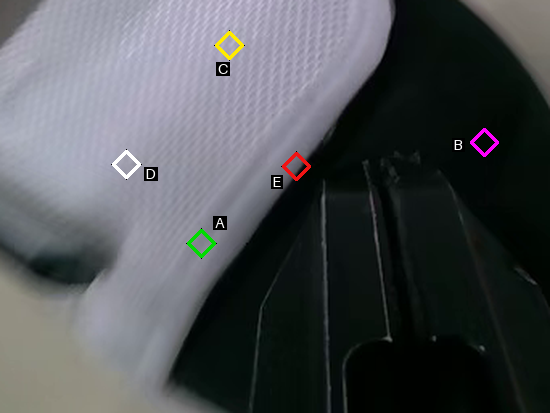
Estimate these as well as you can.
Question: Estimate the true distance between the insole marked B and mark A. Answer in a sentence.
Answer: Taking depth into account, the insole marked B and mark A are 46 millimetres apart.

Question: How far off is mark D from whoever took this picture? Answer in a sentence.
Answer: Mark D is at a depth of 93 millimetres.

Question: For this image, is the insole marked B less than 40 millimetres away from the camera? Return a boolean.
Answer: false

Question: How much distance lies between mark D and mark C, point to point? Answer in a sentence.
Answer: distance from mark D to mark C is roughly 23 millimetres

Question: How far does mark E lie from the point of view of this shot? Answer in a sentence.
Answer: Relative to the camera, mark E sits at a depth of 87 millimetres.

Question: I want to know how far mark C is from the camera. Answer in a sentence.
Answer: Seen from the camera, mark C lies at a depth of 93 millimetres.

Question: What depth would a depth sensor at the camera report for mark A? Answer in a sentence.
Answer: From the lens, mark A is about 85 millimetres away.

